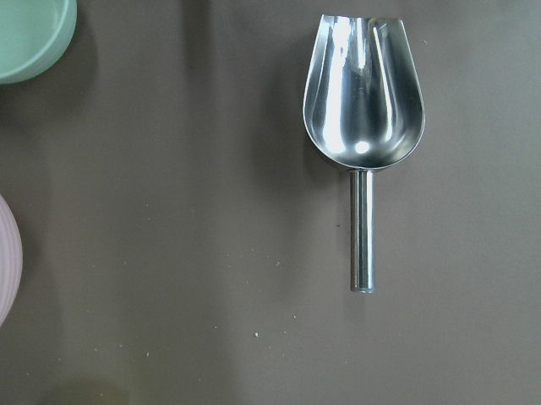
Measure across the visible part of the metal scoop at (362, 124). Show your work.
True size ~ 23.0 cm
Edge pixels: (354, 290), (368, 18)
Size in pixels = sqrt((368 - 354)**2 + (290 - 18)**2) = 272 px
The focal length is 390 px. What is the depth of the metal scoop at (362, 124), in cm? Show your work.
Distance from the camera = focal length * true size / size in pixels = 390 * 23.0 / 272 = 33.0 cm
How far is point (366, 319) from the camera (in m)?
0.347
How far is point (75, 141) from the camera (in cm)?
34.4
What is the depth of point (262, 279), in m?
0.346
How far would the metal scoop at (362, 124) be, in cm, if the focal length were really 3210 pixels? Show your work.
Distance from the camera = focal length * true size / size in pixels = 3210 * 23.0 / 272 = 271.4 cm
